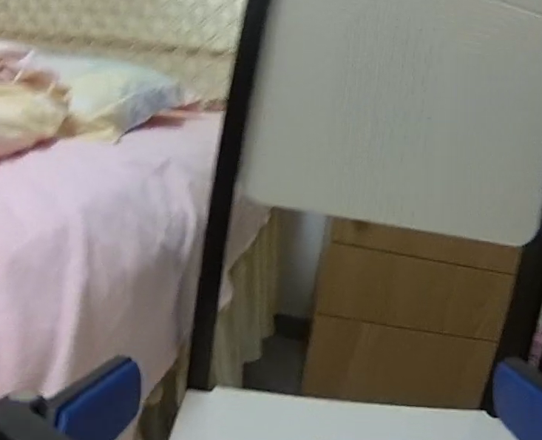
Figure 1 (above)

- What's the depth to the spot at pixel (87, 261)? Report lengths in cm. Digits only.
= 36.1
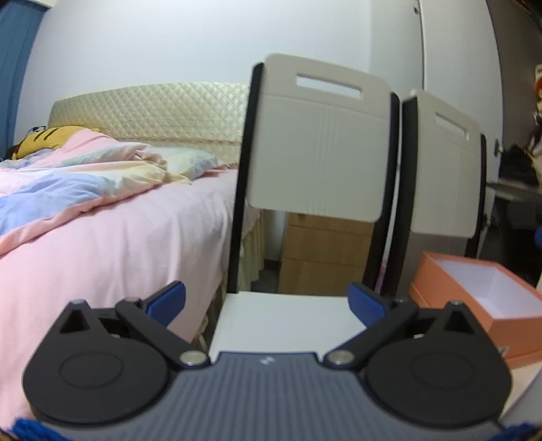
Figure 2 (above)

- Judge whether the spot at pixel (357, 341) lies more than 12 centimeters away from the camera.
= No
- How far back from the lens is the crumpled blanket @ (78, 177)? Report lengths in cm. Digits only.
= 33.3
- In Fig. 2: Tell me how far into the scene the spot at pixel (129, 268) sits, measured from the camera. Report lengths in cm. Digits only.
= 25.1
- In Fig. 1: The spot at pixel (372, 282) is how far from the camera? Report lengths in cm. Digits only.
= 99.4
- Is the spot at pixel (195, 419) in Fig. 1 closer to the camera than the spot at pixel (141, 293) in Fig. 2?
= No
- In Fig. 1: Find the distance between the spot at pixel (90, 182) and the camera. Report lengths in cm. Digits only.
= 47.6
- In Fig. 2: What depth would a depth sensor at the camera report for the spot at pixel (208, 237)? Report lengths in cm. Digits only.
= 44.9
